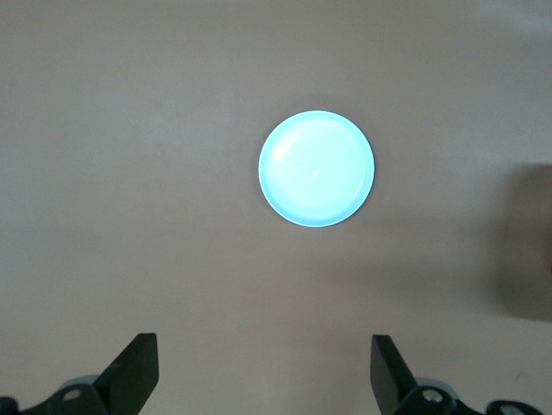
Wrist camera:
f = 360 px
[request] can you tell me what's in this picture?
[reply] a round, pale blue disc sits on a plain greyish surface, with two dark gripper fingers at the bottom and a dark shadow on the right.
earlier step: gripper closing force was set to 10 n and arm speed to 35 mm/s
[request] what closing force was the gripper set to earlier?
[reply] the gripper's closing force was set to 10 n.
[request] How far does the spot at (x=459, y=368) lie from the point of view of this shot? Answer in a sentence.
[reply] From the lens, the spot at (x=459, y=368) is about 606 mm away.
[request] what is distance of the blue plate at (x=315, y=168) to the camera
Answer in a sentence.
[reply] The estimated depth of the blue plate at (x=315, y=168) from the camera is 597 mm.
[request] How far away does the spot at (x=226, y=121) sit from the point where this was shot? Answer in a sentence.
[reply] The estimated depth of the spot at (x=226, y=121) from the camera is 609 mm.
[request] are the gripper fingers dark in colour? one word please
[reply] yes
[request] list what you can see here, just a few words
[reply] round light blue disc, two black gripper fingers, grey surface, shadow
